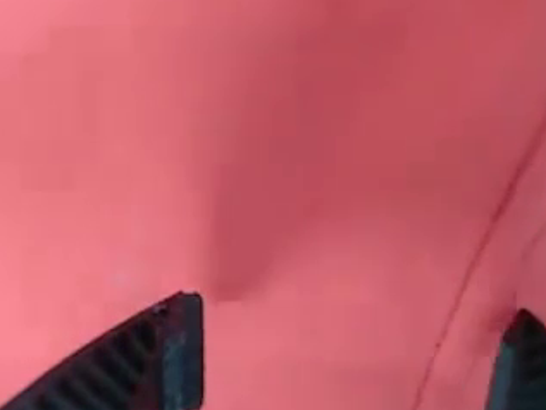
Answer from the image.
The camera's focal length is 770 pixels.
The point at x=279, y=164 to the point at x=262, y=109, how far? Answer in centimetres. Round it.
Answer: 1 centimeter
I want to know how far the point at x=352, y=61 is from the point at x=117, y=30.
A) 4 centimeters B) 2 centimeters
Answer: A) 4 centimeters
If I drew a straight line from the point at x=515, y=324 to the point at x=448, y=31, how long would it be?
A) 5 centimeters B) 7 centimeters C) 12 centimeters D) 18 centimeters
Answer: A) 5 centimeters
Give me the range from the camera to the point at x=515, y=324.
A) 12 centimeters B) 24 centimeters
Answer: A) 12 centimeters
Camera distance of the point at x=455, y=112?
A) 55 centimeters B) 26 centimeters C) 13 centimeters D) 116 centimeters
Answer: C) 13 centimeters
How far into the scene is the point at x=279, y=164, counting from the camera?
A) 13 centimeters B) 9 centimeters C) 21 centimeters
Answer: A) 13 centimeters
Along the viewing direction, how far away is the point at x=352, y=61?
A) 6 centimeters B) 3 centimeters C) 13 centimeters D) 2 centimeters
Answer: C) 13 centimeters
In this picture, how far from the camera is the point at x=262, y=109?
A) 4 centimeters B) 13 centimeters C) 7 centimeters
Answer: B) 13 centimeters
